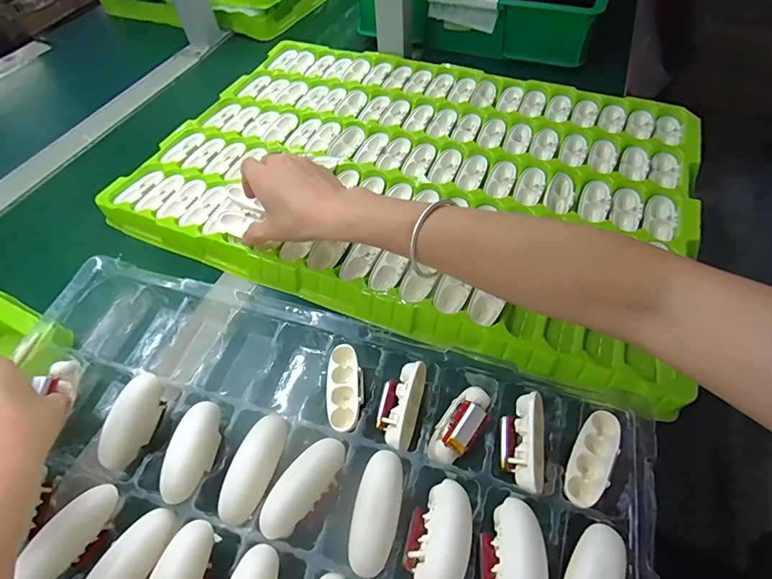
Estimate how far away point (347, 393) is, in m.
0.300
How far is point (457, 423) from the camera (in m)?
0.280
